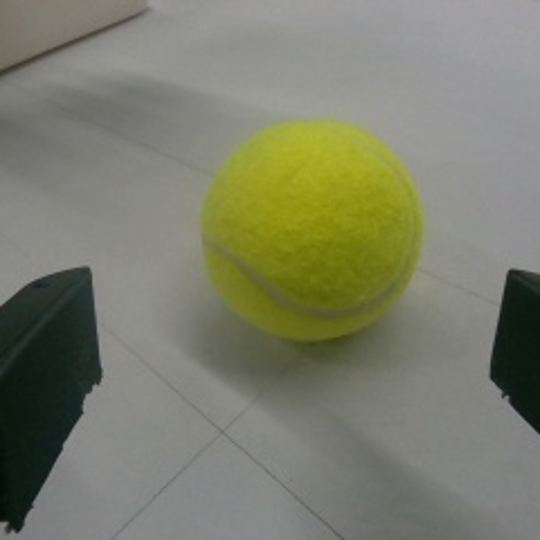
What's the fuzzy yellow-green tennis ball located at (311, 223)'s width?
6.0 cm
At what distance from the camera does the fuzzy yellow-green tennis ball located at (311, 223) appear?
12.1 cm
